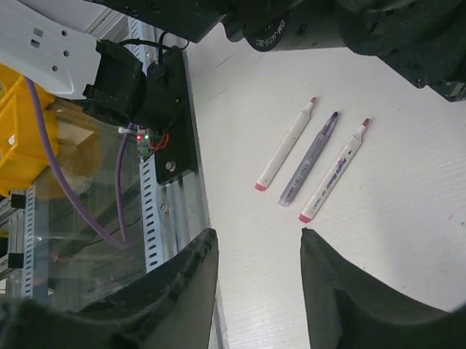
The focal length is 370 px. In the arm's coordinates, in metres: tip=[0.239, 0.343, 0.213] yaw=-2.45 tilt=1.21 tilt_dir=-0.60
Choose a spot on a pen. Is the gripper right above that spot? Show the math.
Pen: at (320, 142)
Going straight down, the gripper lands at: (400, 259)
Gap right in the picture ≈ -0.065 m
Gap up in the picture ≈ 0.112 m
Picture right, in the arm's axes = (cos(yaw), sin(yaw)) = (cos(-2.45), sin(-2.45)) = (-0.770, -0.638)
Picture up, in the arm's axes = (-sin(yaw), cos(yaw)) = (0.638, -0.770)
Move = gap right · picture right + gap up · picture up = -0.065 · (-0.770, -0.638) + 0.112 · (0.638, -0.770) = (0.122, -0.045) m
Goal = tip + move = (0.239, 0.343) + (0.122, -0.045) = (0.361, 0.298) m
Distance to move = √(0.122² + (-0.045)²) = 0.130 m
Lined up (within 0.02 m)? 0.130 ≥ 0.02, so no
